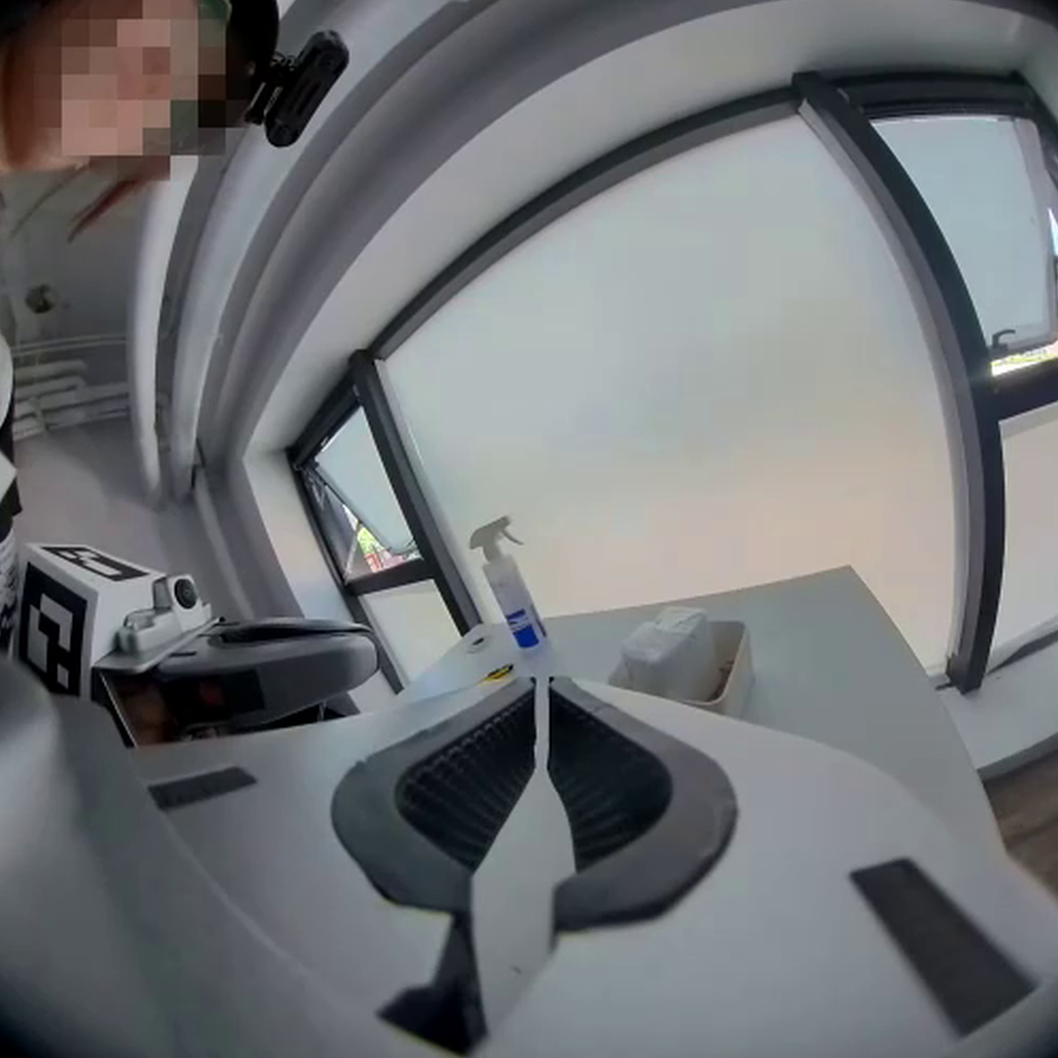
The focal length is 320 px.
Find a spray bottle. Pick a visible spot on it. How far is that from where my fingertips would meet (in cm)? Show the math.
Where the fingertips would meet: at (523, 680), depth ≈ 10.7 cm
Spray bottle: at (503, 571), depth ≈ 55.4 cm
Ahead = object depth - fingertip depth = 55.4 - 10.7 = 44.7 cm
Right of the fingertips ≈ -6.3 cm
Down from the fingertips ≈ 2.2 cm
Total distance = √(ahead² + right² + down²) = √(44.7² + (-6.3)² + 2.2²) = 45.2 cm
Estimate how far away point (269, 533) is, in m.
1.40
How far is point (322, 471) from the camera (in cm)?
158.4
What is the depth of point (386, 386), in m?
1.12
